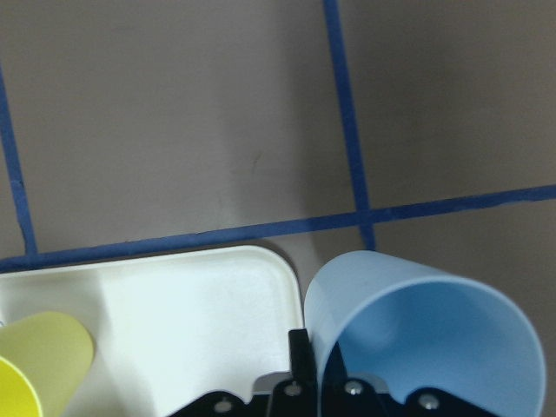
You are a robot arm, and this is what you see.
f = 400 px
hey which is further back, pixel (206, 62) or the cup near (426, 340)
pixel (206, 62)

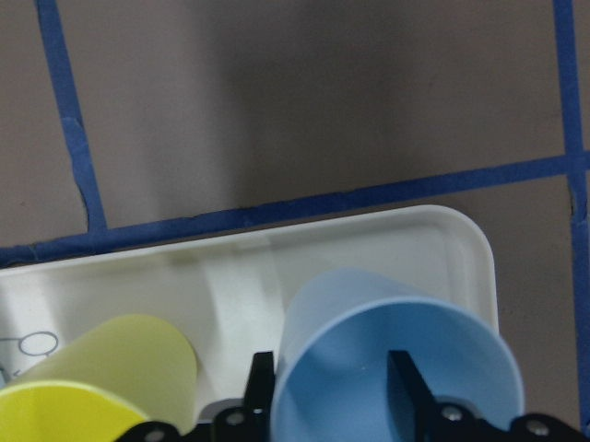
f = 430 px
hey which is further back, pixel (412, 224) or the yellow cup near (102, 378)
pixel (412, 224)

